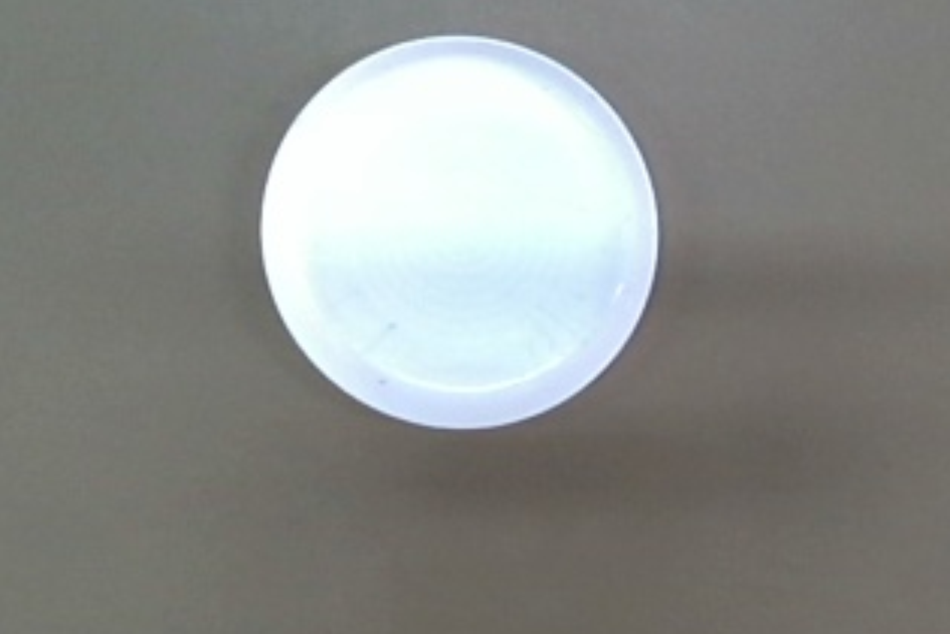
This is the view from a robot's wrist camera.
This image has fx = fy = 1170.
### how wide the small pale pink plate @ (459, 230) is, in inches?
7.4

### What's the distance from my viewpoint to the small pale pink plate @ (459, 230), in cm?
55.9

